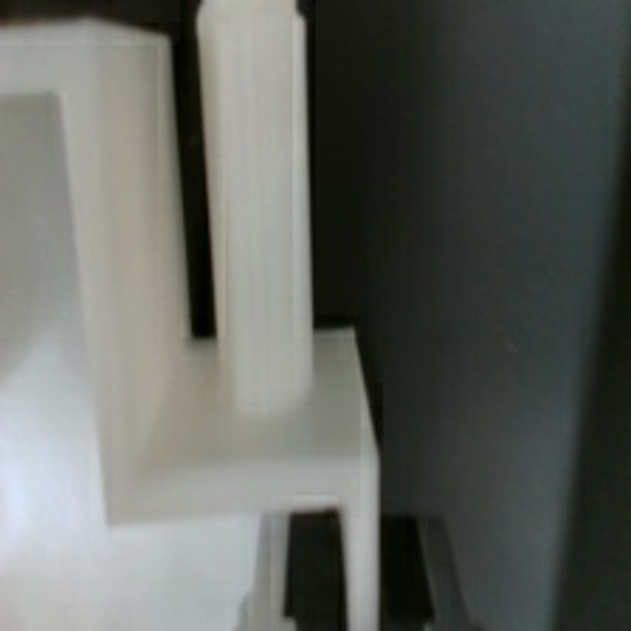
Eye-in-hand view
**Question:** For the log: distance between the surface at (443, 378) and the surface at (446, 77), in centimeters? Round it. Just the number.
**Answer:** 3

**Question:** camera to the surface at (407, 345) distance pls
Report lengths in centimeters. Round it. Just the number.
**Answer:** 9

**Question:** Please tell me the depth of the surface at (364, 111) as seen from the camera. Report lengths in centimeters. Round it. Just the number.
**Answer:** 8

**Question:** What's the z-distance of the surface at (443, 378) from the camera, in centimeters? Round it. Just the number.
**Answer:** 9

